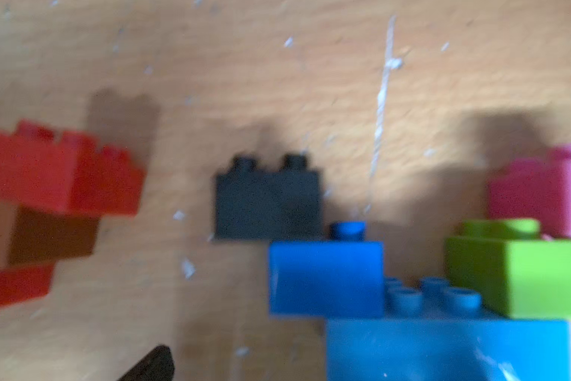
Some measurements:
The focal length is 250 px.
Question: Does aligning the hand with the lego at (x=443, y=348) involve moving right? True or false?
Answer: true

